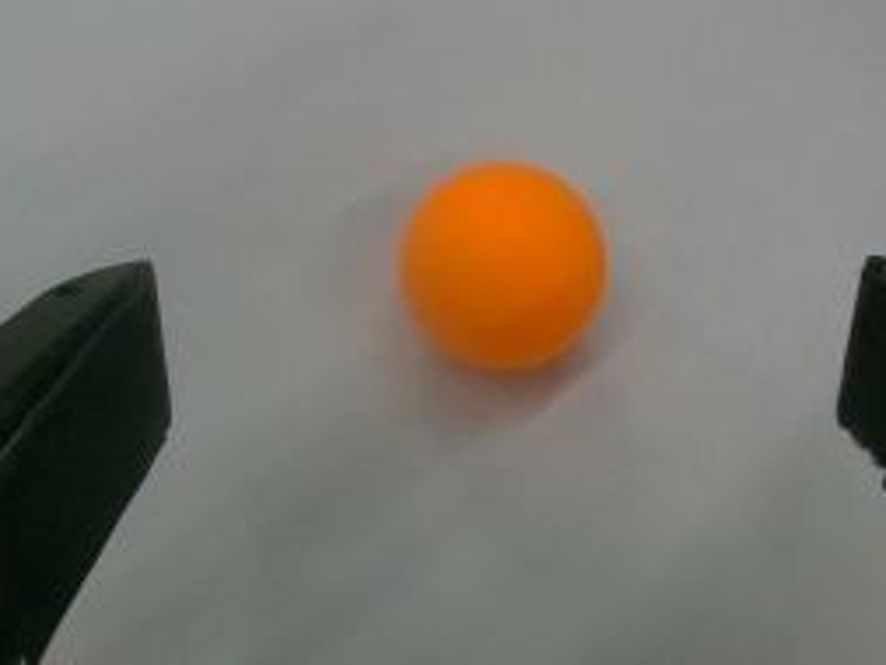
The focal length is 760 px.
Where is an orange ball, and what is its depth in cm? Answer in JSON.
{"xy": [502, 271], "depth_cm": 13.3}
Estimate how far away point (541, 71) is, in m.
0.204
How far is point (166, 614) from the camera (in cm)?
13.2
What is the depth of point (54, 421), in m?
0.070
